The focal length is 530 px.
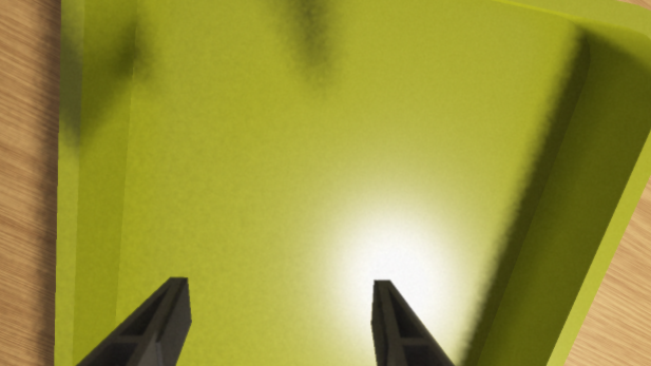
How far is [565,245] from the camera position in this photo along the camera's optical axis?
0.20m

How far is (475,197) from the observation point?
0.22 meters

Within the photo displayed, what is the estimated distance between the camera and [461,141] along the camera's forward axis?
8.24 inches

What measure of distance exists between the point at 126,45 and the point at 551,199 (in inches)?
6.73

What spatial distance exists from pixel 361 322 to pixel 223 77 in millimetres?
124

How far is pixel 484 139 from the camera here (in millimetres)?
209

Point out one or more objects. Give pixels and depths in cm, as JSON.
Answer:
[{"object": "tray", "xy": [349, 167], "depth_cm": 21.2}]

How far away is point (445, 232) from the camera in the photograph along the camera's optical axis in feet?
0.74

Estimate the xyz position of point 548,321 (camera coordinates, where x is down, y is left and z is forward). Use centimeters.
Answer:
(5.2, -8.3, 19.7)

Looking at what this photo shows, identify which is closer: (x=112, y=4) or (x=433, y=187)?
(x=112, y=4)

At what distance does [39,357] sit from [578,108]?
26.1cm

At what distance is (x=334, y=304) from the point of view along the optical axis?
237 mm

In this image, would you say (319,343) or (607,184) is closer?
(607,184)

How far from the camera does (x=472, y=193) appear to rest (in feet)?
0.71

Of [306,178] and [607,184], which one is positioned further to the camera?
[306,178]

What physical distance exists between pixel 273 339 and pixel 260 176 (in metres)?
0.08

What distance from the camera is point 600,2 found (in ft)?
0.48

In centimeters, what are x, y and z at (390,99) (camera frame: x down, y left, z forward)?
(-3.2, -2.5, 20.2)
